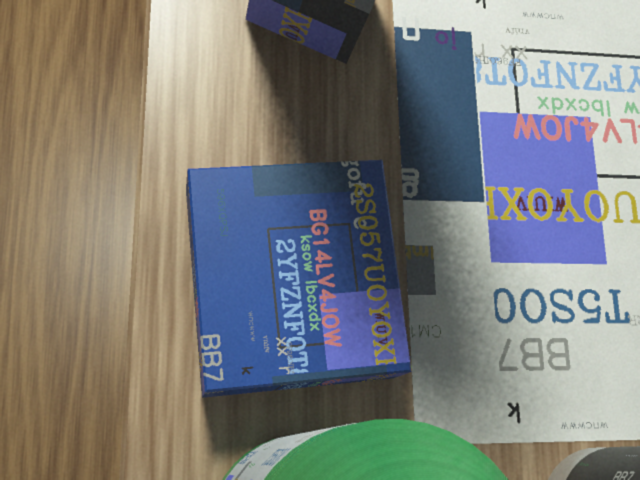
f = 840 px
Question: From this vantage point, how far off is the box seen at <294, 276>?
Answer: 29.5 cm

Question: What's the distance from my viewpoint to the surface at <507, 449>?
Answer: 32.0 cm

Question: How distant is the surface at <518, 57> from the box seen at <294, 276>?
Answer: 15.0 cm

Question: Which of these is closer to the viewer: the surface at <618, 360> or the surface at <202, 236>?
Answer: the surface at <202, 236>

Question: depth from camera for the surface at <623, 110>
Answer: 36.7 cm

